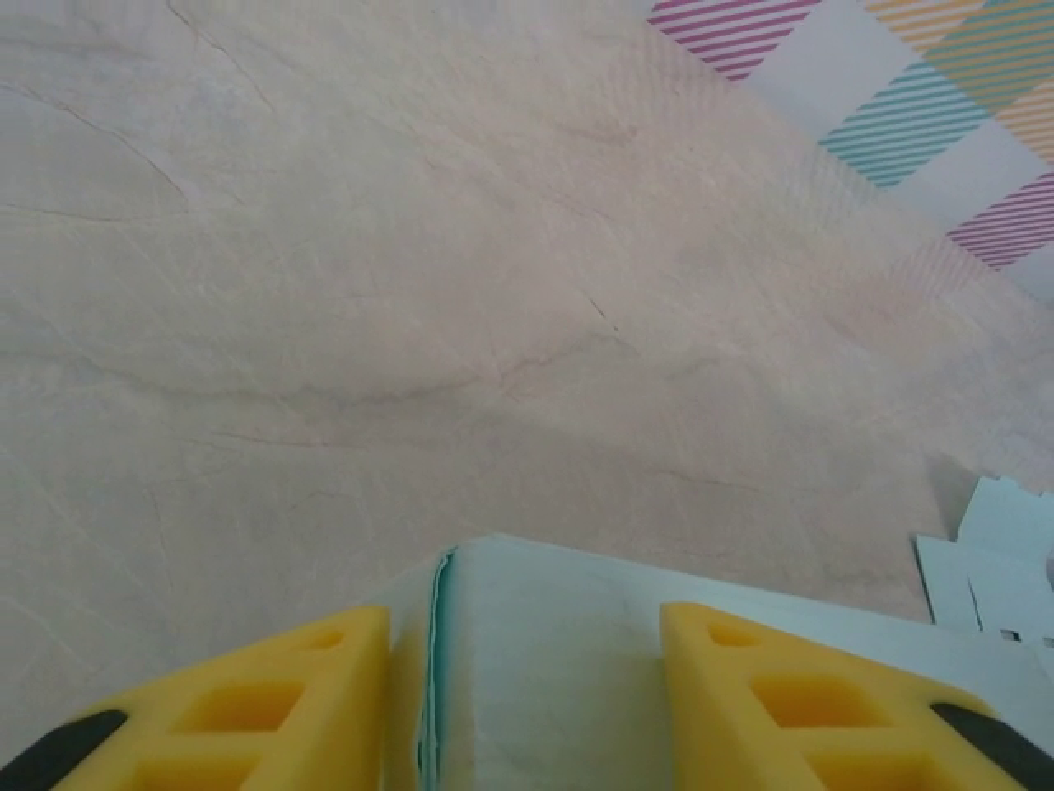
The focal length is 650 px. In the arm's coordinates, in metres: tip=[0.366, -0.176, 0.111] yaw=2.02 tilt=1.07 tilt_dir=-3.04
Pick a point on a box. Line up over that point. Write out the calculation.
Box: pixel (560, 585)
Where the gripper would land: (523, 642)
Error right in the picture ≈ 0.006 m
Error up in the picture ≈ 0.008 m
Picture right, in the arm's axes = (cos(yaw), sin(yaw)) = (cos(2.02), sin(2.02)) = (-0.434, 0.901)
Picture up, in the arm's axes = (-sin(yaw), cos(yaw)) = (-0.901, -0.434)
Move = error right × picture right + error up × picture up = 0.006 × (-0.434, 0.901) + 0.008 × (-0.901, -0.434) = (-0.010, 0.002) m
New position = tip + move = (0.366, -0.176) + (-0.010, 0.002) = (0.356, -0.174) m
Length of the move = √((-0.010)² + 0.002²) = 0.010 m
Already lined up (within 0.02 m)? 0.010 < 0.02, so yes
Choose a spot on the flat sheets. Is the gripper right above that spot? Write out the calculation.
Flat sheets: pixel (1005, 561)
Where the gripper would land: (523, 642)
Error right in the picture ≈ 0.378 m
Error up in the picture ≈ 0.084 m
Picture right, in the arm's axes = (cos(yaw), sin(yaw)) = (cos(2.02), sin(2.02)) = (-0.434, 0.901)
Picture up, in the arm's axes = (-sin(yaw), cos(yaw)) = (-0.901, -0.434)
Move = error right × picture right + error up × picture up = 0.378 × (-0.434, 0.901) + 0.084 × (-0.901, -0.434) = (-0.240, 0.304) m
New position = tip + move = (0.366, -0.176) + (-0.240, 0.304) = (0.126, 0.128) m
Length of the move = √((-0.240)² + 0.304²) = 0.387 m
Lined up (within 0.02 m)? 0.387 ≥ 0.02, so no
